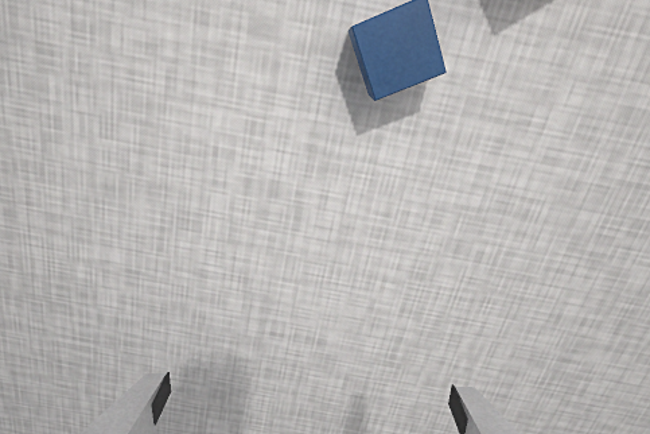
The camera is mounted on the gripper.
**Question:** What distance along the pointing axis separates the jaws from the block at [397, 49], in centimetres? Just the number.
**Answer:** 9.9

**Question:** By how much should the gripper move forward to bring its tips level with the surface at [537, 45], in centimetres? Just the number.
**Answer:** 13.3

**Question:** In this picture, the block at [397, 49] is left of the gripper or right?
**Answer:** right

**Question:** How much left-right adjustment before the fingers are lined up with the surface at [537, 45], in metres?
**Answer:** 0.120 to the right

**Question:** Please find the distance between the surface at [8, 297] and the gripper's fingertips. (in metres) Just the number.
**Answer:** 0.268

